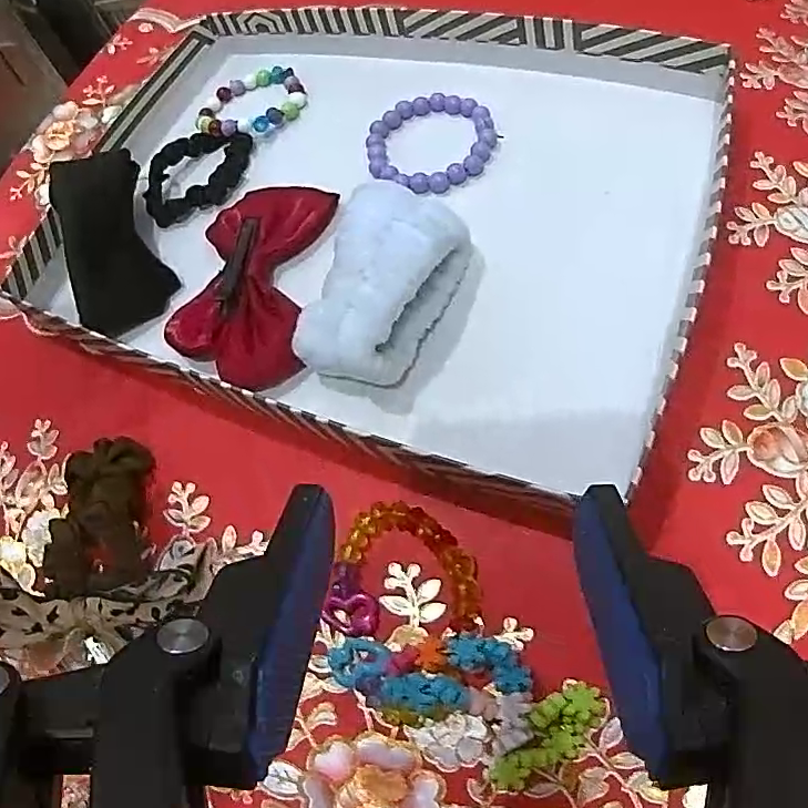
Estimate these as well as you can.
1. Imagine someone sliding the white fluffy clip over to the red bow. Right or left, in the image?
left
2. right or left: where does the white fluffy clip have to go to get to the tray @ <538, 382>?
right
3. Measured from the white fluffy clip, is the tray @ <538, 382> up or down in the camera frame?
down
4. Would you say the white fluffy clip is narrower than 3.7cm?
No.
